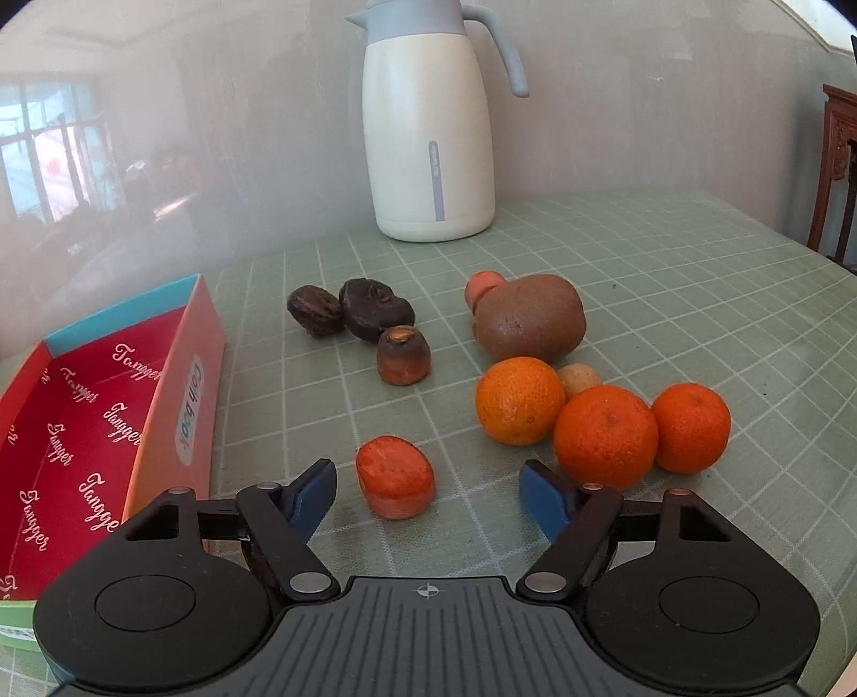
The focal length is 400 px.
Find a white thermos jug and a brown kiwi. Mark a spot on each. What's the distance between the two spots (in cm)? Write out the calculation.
White thermos jug: at (427, 126), depth ≈ 31.2 cm
Brown kiwi: at (531, 316), depth ≈ 19.7 cm
Difference across the image ≈ 19.8 cm
Depth difference = 31.2 - 19.7 = 11.5 cm
Straight-line distance = √(difference across the image² + depth difference²) = √(19.8² + 11.5²) = 22.9 cm
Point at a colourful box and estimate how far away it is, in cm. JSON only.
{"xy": [108, 410], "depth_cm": 22.2}
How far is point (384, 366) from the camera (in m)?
0.214
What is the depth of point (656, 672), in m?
0.036
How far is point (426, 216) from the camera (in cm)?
36.0
